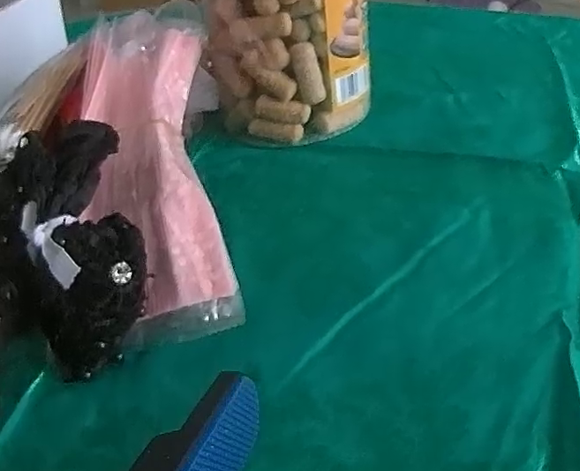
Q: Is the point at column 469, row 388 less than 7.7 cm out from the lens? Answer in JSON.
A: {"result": false}
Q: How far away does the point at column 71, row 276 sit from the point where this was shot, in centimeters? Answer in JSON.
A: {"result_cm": 19.3}
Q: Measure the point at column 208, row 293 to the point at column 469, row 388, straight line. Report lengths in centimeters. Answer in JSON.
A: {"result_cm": 11.4}
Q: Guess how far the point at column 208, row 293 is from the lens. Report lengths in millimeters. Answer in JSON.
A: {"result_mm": 232}
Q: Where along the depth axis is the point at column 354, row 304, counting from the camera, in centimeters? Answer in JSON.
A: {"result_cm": 23.2}
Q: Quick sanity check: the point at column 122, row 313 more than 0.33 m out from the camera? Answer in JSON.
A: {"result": false}
